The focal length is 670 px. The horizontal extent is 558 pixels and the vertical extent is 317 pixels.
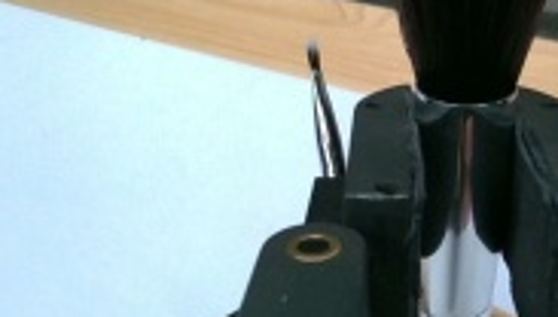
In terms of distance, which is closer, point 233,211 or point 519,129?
point 519,129

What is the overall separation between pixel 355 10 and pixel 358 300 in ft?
1.185

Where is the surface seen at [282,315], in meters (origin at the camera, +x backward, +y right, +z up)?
(-0.063, 0.001, -0.014)

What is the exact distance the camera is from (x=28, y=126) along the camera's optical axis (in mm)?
358

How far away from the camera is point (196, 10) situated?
441mm

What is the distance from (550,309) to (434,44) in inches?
1.42

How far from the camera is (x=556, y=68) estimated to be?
0.330 m

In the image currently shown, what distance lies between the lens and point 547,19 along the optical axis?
4.327ft

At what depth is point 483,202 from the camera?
9.2 cm

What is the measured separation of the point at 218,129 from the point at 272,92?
0.110ft

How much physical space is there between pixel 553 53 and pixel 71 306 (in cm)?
26.1

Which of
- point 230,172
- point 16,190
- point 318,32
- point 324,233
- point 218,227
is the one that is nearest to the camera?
point 324,233

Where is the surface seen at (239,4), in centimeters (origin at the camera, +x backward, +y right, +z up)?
(-43.8, -2.5, 10.1)

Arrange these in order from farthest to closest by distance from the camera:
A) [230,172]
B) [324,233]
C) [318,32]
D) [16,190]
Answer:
[318,32] > [16,190] > [230,172] > [324,233]

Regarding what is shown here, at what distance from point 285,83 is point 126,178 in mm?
88

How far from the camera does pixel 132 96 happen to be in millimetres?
360

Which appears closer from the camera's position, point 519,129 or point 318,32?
point 519,129

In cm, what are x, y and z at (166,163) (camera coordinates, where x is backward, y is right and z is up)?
(-31.9, -5.0, -0.1)

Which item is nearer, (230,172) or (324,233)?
(324,233)

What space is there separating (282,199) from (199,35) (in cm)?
17.0

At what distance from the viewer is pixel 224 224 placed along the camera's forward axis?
28.4 centimetres

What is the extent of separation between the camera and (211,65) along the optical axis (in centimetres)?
36.4

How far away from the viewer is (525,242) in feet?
0.280
